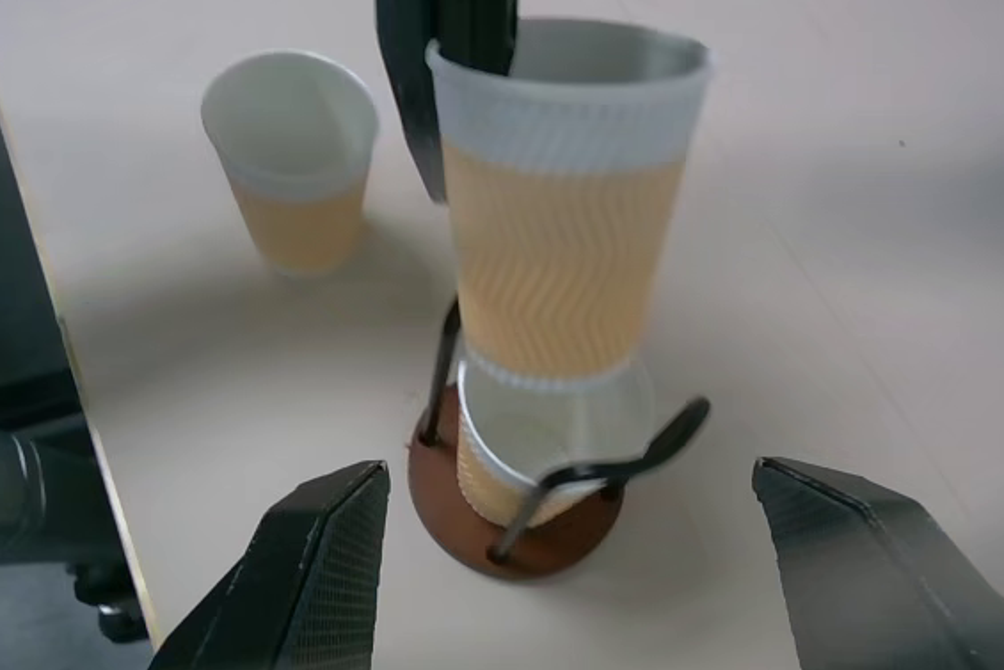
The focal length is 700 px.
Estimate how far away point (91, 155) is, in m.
0.37
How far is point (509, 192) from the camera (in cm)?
15.6
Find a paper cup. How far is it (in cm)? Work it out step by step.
Location: (288, 116)
Edges: (232, 188), (378, 126)
Size in pixels = sqrt((378 - 232)**2 + (188 - 126)**2) = 159 px
Real size ~ 6.8 cm
Depth = focal length * real size / size in pixels = 700 * 6.8 / 159 = 29.9 cm
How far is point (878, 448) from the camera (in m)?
0.38
